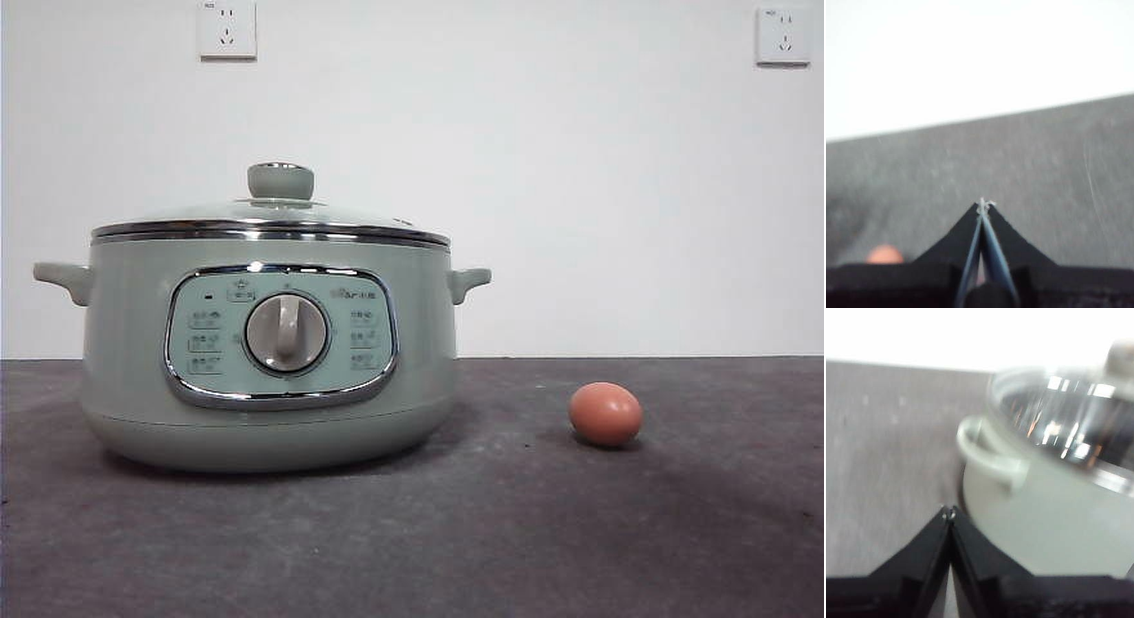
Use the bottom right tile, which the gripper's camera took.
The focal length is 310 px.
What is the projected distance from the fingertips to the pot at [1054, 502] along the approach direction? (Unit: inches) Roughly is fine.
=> 3 in.
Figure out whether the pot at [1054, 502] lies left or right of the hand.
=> Right.
